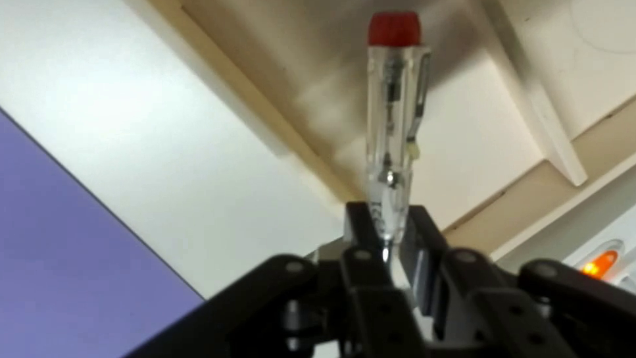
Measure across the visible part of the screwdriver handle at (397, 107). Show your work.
True size: about 7.5 cm
Opposite edges: (396, 246), (399, 12)
Size in the image = sqrt((399 - 396)^2 + (246 - 12)^2) = 234 px
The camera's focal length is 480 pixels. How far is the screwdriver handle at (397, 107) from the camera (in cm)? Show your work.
Depth = focal length * true size / size in the image = 480 * 7.5 / 234 = 15.4 cm
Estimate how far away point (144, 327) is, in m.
0.258
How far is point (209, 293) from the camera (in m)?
0.254
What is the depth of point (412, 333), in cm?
9.0
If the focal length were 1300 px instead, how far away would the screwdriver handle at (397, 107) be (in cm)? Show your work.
Depth = focal length * true size / size in the image = 1300 * 7.5 / 234 = 41.7 cm
